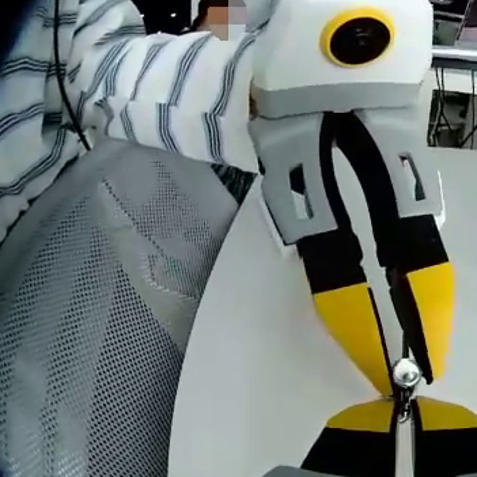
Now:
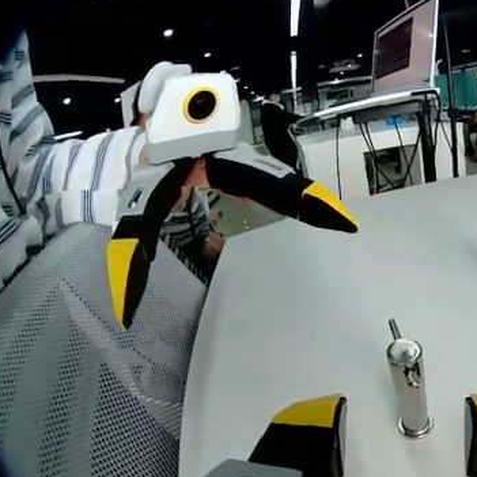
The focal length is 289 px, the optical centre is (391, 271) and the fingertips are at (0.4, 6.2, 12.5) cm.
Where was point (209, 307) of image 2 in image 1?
[236, 230]
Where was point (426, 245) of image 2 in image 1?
[464, 227]
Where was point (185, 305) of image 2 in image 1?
[211, 215]
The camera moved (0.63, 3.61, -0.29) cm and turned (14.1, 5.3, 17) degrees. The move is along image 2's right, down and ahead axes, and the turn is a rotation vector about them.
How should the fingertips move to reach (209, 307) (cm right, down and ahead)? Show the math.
Same point in image 1: (236, 230)
Lens distortion: too large to triangulate
Estimated depth ≈ 25.4 cm
Right of the camera ≈ -18.8 cm
Down from the camera ≈ 3.8 cm
From the fingertips = (right, down, depth) − fingertips = (-18.8, 3.8, 25.4) − (0.4, 6.2, 12.5) = (-19.2, -2.4, 12.9) cm
Would the fingertips close on that exact spot? no
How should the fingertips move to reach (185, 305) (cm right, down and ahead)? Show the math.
Same point in image 1: (211, 215)
Lens distortion: too large to triangulate
Estimated depth ≈ 25.2 cm
Right of the camera ≈ -22.2 cm
Down from the camera ≈ 3.6 cm
From the fingertips = (right, down, depth) − fingertips = (-22.2, 3.6, 25.2) − (0.4, 6.2, 12.5) = (-22.6, -2.6, 12.7) cm
Would the fingertips close on that exact spot? no
